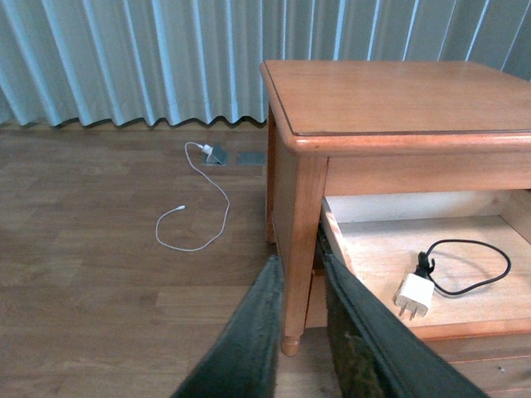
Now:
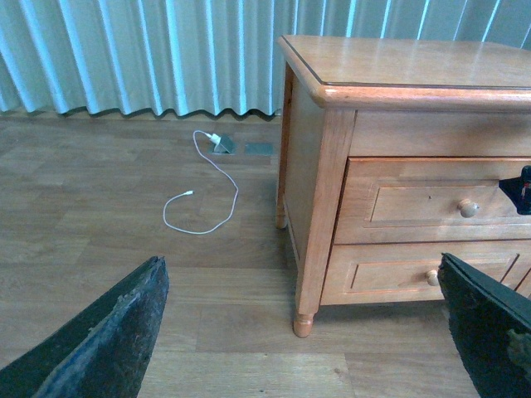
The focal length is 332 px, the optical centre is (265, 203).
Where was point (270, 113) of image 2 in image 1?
[261, 120]
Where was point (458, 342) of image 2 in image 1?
on the gripper
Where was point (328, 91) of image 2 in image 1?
[299, 142]
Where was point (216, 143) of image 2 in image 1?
[208, 153]
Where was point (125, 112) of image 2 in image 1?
[118, 123]
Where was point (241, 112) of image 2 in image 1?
[232, 120]
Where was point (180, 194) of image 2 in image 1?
[172, 209]
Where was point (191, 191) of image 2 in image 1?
[183, 206]
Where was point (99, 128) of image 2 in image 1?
[92, 140]
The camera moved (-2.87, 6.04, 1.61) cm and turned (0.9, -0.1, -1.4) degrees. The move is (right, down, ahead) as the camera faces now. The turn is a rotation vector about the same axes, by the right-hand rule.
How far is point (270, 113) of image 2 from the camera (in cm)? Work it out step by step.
Match in image 1: (261, 120)
Lens distortion: small
With the camera's turn undone = (261, 120) rotated by (-0.9, 0.1, 1.4) degrees = (264, 125)
Disparity in y = 125 − 113 = 12 px
Pixels from centre = 125 − 203 = -78 px
Depth = (focal length × move down − pixels from centre × move ahead) ÷ disparity = (332 × 6.04 − (-78) × 1.61) ÷ 12 = (2005.28 − (-125.58)) ÷ 12 = 2130.86 ÷ 12 = 177.6 cm
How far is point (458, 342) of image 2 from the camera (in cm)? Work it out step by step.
Match in image 1: it moves with the camera, so can't triangulate
Depth ≈ 8.9 cm
